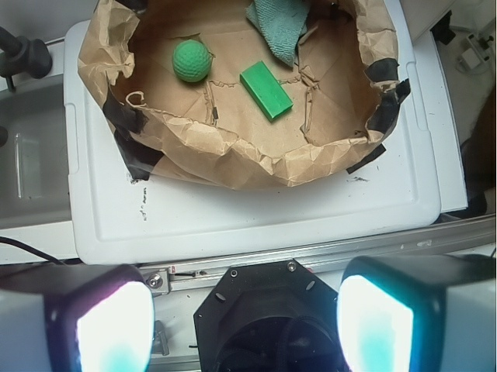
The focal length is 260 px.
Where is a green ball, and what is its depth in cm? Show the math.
Pixel: (190, 60)
Opposite edges: (192, 39), (192, 83)
Size in pixels = 83 - 39 = 44 px
Real size ≈ 4.4 cm
Depth = focal length · real size / size in pixels = 260 · 4.4 / 44 = 26.0 cm
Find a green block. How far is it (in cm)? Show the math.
Pixel: (266, 91)
Opposite edges: (249, 67), (283, 114)
Size in pixels = √((283 - 249)² + (114 - 67)²) = 58 px
Real size ≈ 6.3 cm
Depth = focal length · real size / size in pixels = 260 · 6.3 / 58 = 28.2 cm
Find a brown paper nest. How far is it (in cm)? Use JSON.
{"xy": [249, 156], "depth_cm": 16.4}
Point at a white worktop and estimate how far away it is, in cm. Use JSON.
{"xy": [233, 217], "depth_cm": 27.9}
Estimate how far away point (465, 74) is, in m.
0.282
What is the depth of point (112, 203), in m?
0.284
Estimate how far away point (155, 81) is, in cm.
28.8
